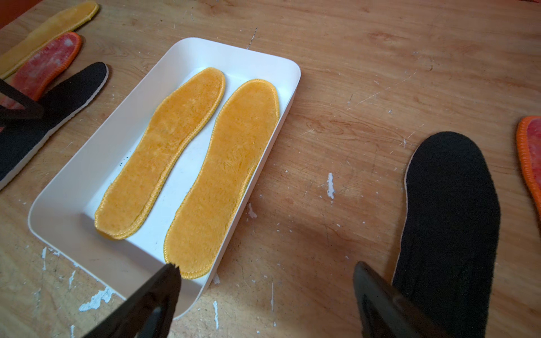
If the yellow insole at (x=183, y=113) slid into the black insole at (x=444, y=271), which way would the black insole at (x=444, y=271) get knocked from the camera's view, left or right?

right

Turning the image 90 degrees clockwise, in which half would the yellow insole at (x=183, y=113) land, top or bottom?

top

